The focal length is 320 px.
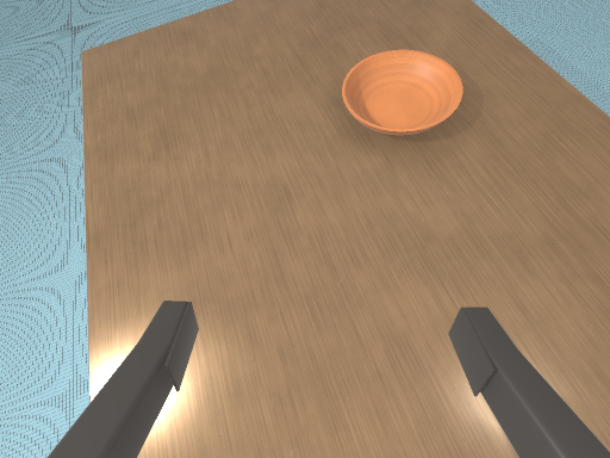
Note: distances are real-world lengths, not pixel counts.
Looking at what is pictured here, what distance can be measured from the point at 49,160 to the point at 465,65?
1503 millimetres

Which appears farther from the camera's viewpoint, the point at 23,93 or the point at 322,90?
the point at 23,93

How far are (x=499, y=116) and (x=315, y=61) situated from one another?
0.214 m

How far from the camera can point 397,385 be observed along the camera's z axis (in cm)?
22.1

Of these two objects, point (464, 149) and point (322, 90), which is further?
point (322, 90)

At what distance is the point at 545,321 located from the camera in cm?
22.8

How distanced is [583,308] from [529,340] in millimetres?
47

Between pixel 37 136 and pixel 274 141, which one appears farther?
pixel 37 136

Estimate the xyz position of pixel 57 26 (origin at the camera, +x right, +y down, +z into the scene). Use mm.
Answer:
(-1336, -1092, 1727)

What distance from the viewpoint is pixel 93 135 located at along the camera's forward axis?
0.375 meters

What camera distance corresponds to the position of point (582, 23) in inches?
49.23

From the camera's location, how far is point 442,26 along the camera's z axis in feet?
1.269

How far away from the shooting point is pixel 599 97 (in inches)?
42.51

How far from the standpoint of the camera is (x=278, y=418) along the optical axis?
0.727 ft

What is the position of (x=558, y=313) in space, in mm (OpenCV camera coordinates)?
(182, 60, 230)

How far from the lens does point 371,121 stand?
325 mm

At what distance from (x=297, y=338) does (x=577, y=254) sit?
0.225m
